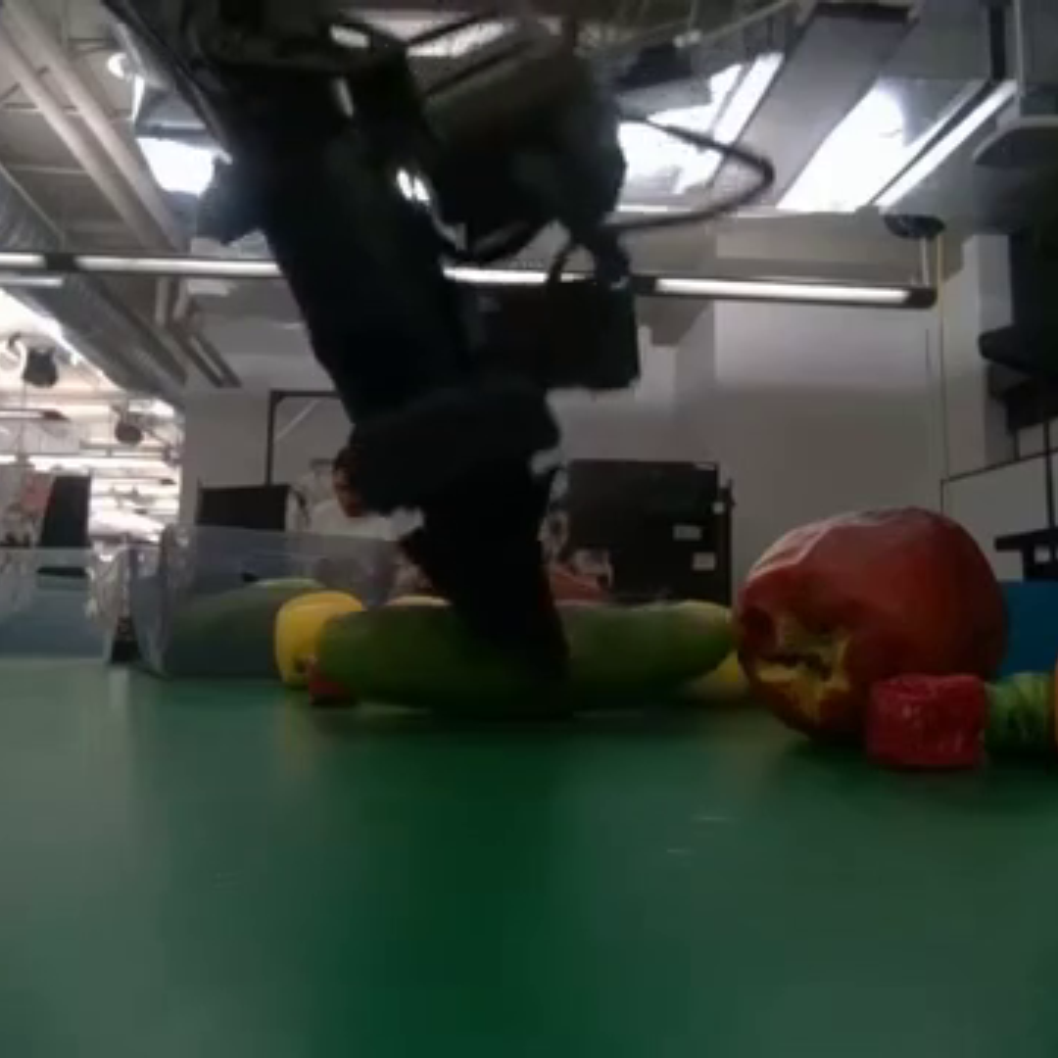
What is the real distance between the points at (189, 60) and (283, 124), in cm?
3.9
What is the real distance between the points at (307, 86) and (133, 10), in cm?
7.5
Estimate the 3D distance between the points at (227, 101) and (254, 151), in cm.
2.7
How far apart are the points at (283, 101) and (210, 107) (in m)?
0.03
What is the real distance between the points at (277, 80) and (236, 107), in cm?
1.7
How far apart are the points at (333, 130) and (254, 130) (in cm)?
3.5
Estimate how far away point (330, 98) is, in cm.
35.6
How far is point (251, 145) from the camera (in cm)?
36.4
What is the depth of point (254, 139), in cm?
35.8
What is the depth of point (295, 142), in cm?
36.4
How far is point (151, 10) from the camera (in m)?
0.35
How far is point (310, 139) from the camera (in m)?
0.37
